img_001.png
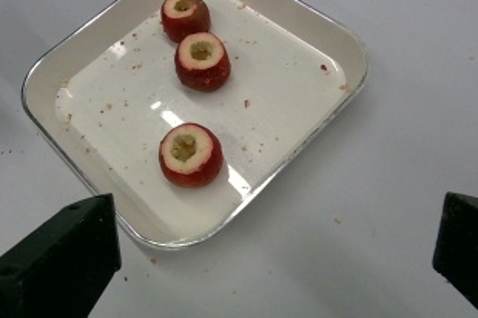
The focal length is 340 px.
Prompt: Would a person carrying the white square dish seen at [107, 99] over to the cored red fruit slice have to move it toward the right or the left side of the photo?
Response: right

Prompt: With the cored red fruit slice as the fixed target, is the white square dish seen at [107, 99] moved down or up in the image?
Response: down

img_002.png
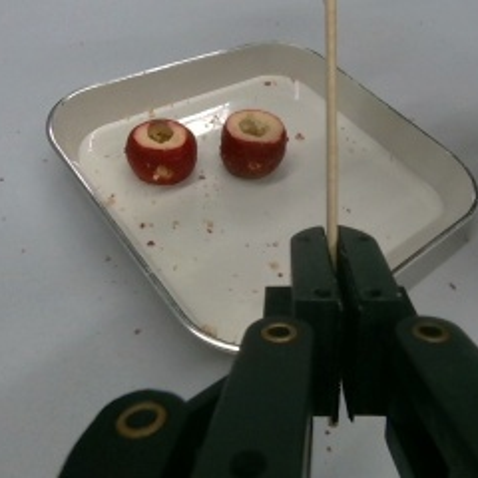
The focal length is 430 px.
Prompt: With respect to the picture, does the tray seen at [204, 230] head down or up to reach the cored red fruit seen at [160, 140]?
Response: up

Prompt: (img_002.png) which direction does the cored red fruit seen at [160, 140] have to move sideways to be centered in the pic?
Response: right

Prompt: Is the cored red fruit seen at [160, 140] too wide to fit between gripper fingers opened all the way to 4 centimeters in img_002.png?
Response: No

